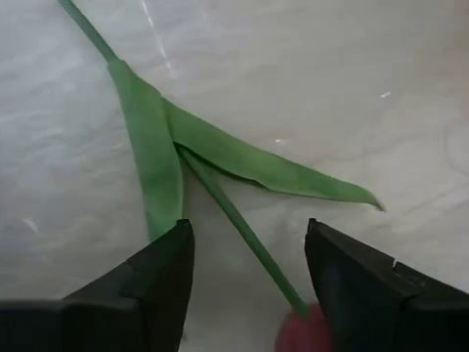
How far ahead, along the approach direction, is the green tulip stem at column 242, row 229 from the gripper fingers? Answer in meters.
0.016

